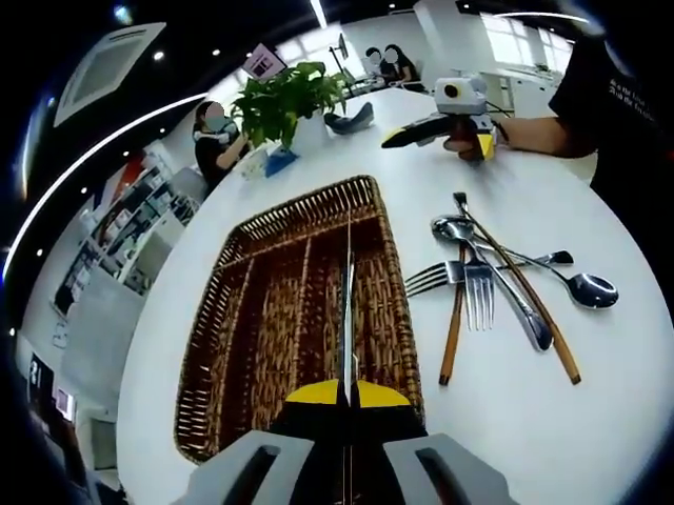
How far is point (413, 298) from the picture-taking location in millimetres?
207

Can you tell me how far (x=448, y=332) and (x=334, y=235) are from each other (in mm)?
153

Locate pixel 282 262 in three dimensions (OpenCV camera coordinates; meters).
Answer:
(-0.082, -0.013, 0.268)

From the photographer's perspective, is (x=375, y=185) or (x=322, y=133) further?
(x=322, y=133)

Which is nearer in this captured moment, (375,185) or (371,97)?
(375,185)

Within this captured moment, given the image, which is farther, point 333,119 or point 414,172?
point 333,119

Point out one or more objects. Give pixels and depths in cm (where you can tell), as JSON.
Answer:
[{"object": "potted green plant", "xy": [283, 99], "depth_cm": 42.1}, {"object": "round white table", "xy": [569, 421]}, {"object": "knife", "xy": [349, 305]}, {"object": "brown wicker tray", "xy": [263, 316], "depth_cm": 25.1}]

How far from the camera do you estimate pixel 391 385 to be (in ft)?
0.522

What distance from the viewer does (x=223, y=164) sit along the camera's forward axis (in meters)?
1.048

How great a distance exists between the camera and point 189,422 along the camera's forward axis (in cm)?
16.3

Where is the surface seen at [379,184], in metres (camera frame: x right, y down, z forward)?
(0.052, -0.149, 0.353)

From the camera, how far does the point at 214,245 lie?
1.562 ft

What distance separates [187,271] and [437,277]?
563mm

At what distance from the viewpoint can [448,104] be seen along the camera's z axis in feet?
0.798

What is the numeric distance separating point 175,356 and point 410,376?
0.406m

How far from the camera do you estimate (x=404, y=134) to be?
0.284 metres

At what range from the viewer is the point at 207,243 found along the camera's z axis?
0.505m

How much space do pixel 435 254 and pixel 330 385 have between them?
18.6cm
